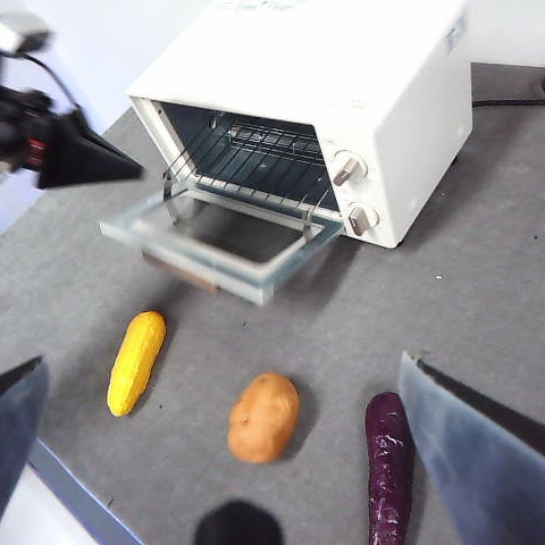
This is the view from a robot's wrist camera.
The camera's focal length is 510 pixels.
In a mirrored copy of this image, which would be further left, the eggplant or the potato? the eggplant
Would it be wrong to deny that the potato is to the left of the eggplant, from the camera's perspective? yes
